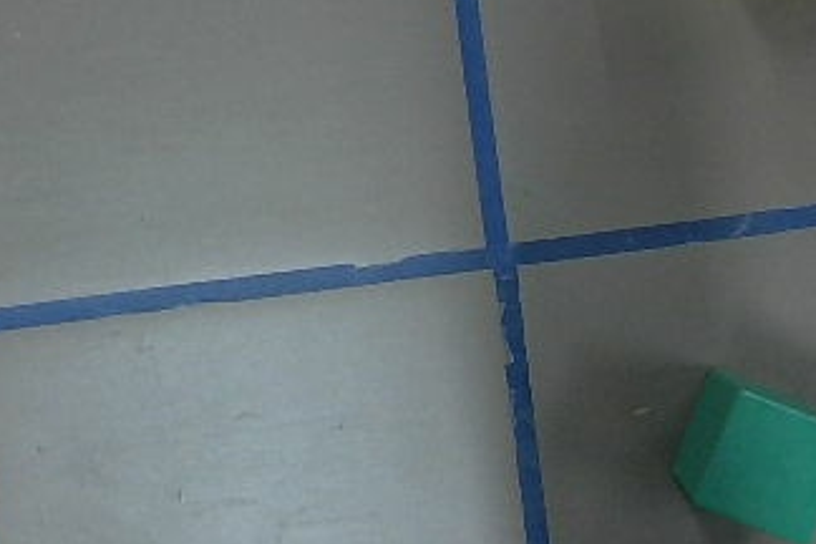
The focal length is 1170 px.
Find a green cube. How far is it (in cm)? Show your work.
Location: (761, 459)
Endpoints: (735, 521), (784, 399)
Size in the image = √((784 − 735)² + (521 − 399)²) = 131 px
True size ≈ 5.1 cm
Depth = focal length × true size ÷ size in the image = 1170 × 5.1 ÷ 131 = 45.5 cm
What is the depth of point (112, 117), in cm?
50.0
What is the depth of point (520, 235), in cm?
50.2
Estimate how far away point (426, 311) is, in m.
0.503
